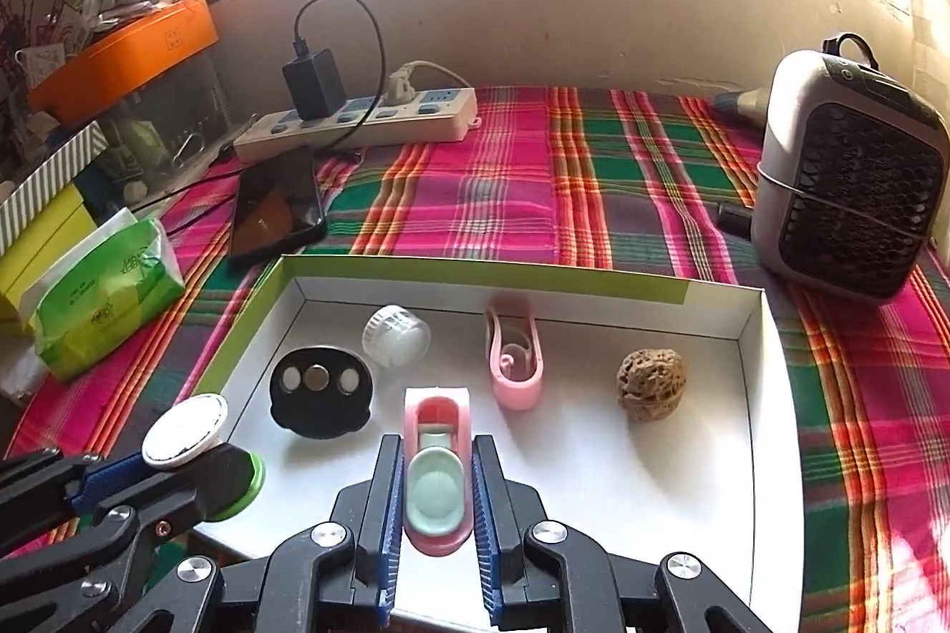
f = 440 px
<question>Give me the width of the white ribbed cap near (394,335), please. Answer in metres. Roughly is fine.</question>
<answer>0.03 metres.</answer>
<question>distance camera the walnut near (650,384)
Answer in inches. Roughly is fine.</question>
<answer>6 inches.</answer>
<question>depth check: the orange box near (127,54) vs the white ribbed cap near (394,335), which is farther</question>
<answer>The orange box.</answer>
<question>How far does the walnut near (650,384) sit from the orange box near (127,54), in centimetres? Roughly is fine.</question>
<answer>54 centimetres.</answer>
